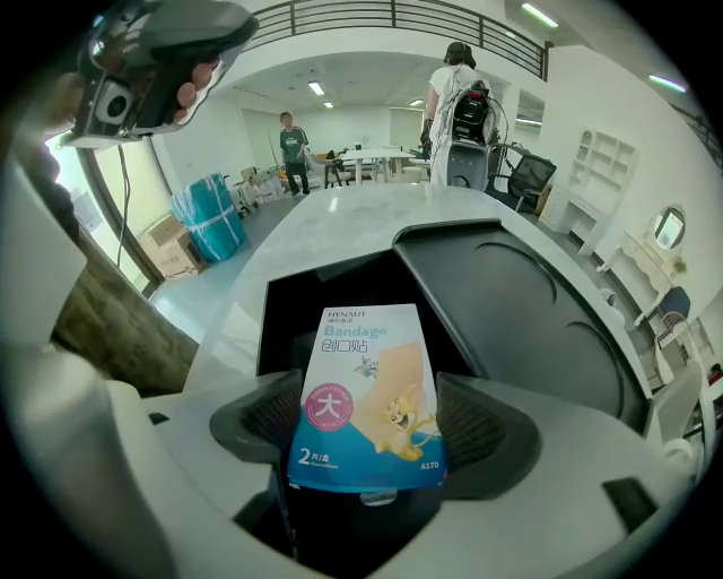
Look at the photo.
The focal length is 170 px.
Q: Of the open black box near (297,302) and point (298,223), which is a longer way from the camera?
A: Point (298,223)
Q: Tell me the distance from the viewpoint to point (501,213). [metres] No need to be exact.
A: 0.38 m
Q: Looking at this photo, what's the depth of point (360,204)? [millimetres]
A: 418 mm
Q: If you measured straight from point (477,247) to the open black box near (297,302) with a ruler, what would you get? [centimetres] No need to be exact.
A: 19 cm
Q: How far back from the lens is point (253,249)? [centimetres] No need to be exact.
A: 175 cm
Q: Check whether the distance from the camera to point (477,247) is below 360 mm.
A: Yes
